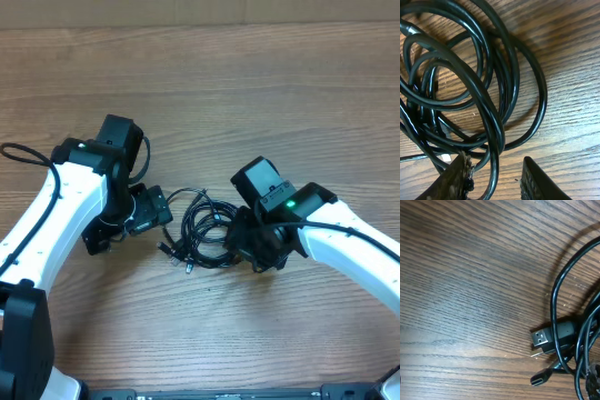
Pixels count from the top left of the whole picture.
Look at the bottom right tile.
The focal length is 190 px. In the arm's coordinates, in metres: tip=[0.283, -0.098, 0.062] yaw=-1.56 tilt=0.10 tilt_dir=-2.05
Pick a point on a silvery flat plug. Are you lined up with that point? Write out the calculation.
Silvery flat plug: pixel (542, 339)
Going straight down, the gripper lands at: (486, 303)
Error right in the image: about 0.049 m
Error up in the image: about -0.033 m
Image right, in the arm's axes = (cos(yaw), sin(yaw)) = (cos(-1.56), sin(-1.56)) = (0.011, -1.000)
Image up, in the arm's axes = (-sin(yaw), cos(yaw)) = (1.000, 0.011)
Move = error right * image right + error up * image up = 0.049 * (0.011, -1.000) + (-0.033) * (1.000, 0.011) = (-0.032, -0.049) m
Goal = tip + move = (0.283, -0.098) + (-0.032, -0.049) = (0.251, -0.147) m
Length of the move = sqrt((-0.032)^2 + (-0.049)^2) = 0.059 m
Lined up (within 0.02 m)? 0.059 >= 0.02, so no
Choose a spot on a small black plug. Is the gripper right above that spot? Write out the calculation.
Small black plug: pixel (541, 379)
Going straight down, the gripper lands at: (486, 303)
Error right in the image: about 0.054 m
Error up in the image: about -0.083 m
Image right, in the arm's axes = (cos(yaw), sin(yaw)) = (cos(-1.56), sin(-1.56)) = (0.011, -1.000)
Image up, in the arm's axes = (-sin(yaw), cos(yaw)) = (1.000, 0.011)
Move = error right * image right + error up * image up = 0.054 * (0.011, -1.000) + (-0.083) * (1.000, 0.011) = (-0.082, -0.055) m
Goal = tip + move = (0.283, -0.098) + (-0.082, -0.055) = (0.201, -0.153) m
Length of the move = sqrt((-0.082)^2 + (-0.055)^2) = 0.099 m
Lined up (within 0.02 m)? 0.099 >= 0.02, so no
